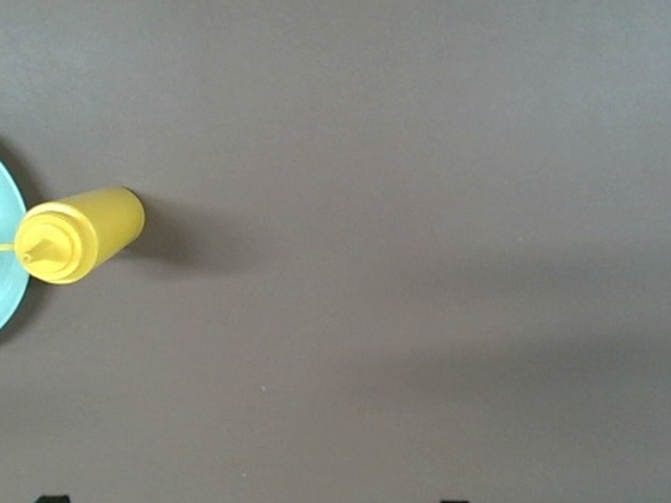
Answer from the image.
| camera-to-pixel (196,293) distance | 50.3 cm |
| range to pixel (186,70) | 47.3 cm |
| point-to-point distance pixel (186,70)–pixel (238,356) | 23.0 cm |
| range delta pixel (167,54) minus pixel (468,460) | -7.5 cm |
